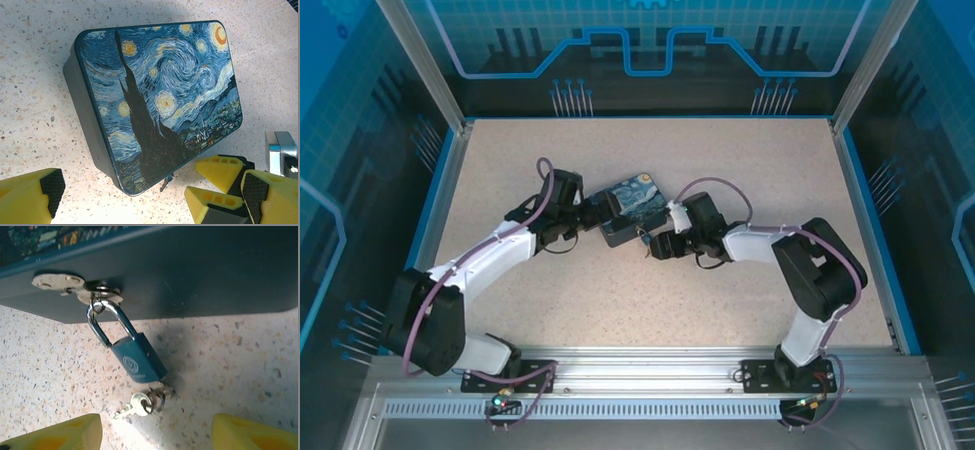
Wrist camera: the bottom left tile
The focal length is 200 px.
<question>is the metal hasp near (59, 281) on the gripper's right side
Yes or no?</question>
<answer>No</answer>
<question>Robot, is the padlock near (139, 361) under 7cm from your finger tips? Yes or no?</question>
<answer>Yes</answer>
